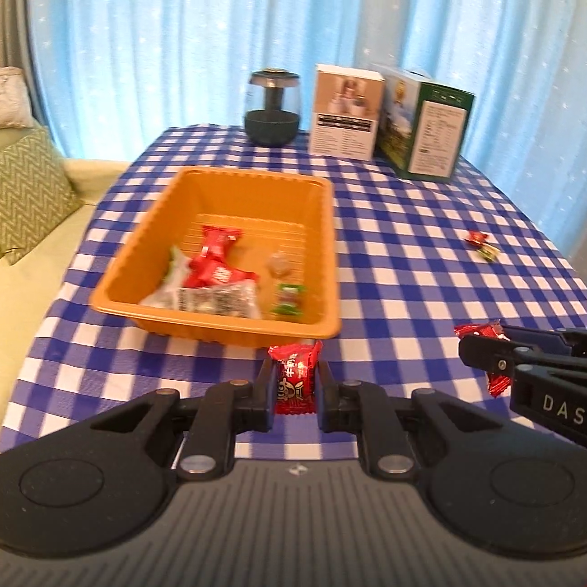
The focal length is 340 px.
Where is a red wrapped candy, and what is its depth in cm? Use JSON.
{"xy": [296, 378], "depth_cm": 14.2}
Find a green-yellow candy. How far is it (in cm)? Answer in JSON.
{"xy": [489, 252], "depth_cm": 45.2}
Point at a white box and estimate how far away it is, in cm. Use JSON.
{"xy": [346, 118], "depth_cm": 60.8}
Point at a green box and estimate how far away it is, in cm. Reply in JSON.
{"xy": [426, 126], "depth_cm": 54.1}
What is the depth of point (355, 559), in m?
0.037
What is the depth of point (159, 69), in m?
0.843
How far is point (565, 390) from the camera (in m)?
0.087
